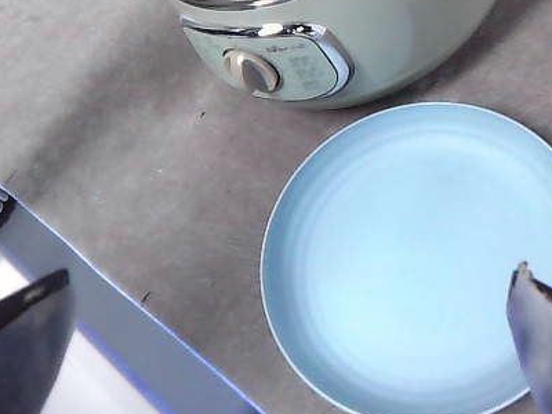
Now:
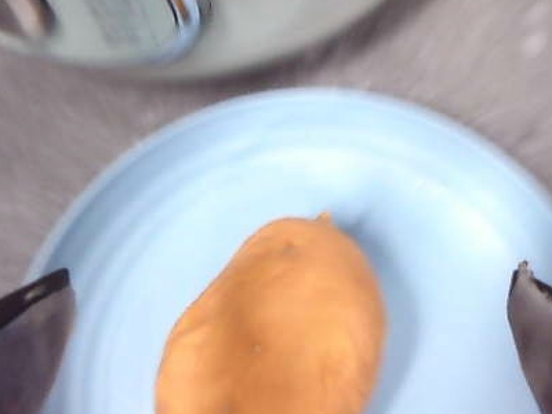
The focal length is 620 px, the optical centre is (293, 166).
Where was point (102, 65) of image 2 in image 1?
[304, 101]
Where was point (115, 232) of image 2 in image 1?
[314, 189]
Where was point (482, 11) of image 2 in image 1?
[529, 46]
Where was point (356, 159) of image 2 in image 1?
[446, 140]
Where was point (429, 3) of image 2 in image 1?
[495, 46]
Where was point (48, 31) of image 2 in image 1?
[279, 87]
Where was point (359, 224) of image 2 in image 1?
[449, 177]
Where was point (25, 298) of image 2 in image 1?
on the gripper
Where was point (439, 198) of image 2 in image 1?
[496, 158]
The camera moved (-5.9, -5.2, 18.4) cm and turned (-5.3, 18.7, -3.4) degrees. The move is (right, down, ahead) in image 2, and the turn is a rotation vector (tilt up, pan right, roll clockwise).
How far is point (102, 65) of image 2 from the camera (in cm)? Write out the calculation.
Match in image 1: (304, 101)
Lens distortion: small
Corrected for the turn = (304, 101) rotated by (5.3, -18.7, 3.4) degrees = (100, 32)
Disparity in y = 32 − 65 = -33 px
Pixels from centre = 32 − 166 = -134 px
Depth = (focal length × move down − pixels from centre × move ahead) / disparity = (620 × (-5.2) − (-134) × 18.4) / (-33) = (-3224 − (-2465.6)) / (-33) = -758.4 / (-33) = 23.0 cm
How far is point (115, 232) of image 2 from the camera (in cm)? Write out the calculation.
Match in image 1: (314, 189)
Lens distortion: small
Corrected for the turn = (314, 189) rotated by (5.3, -18.7, 3.4) degrees = (106, 126)
Disparity in y = 126 − 232 = -106 px
Pixels from centre = 126 − 166 = -40 px
Depth = (focal length × move down − pixels from centre × move ahead) / disparity = (620 × (-5.2) − (-40) × 18.4) / (-106) = (-3224 − (-736)) / (-106) = -2488 / (-106) = 23.5 cm
